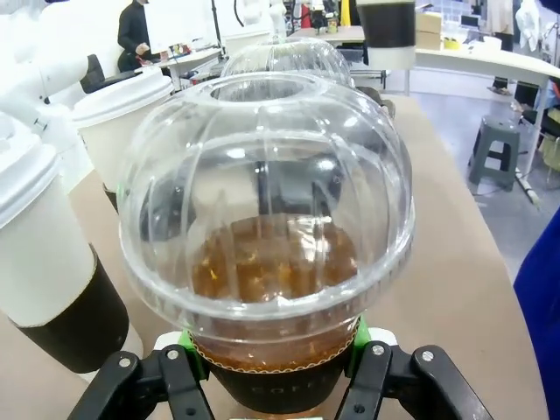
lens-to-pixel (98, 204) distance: 16.0 in.
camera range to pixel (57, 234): 5.1 in.
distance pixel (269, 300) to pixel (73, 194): 19.8 in.
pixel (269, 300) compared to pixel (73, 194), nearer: Pixel (269, 300).
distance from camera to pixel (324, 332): 3.2 in.
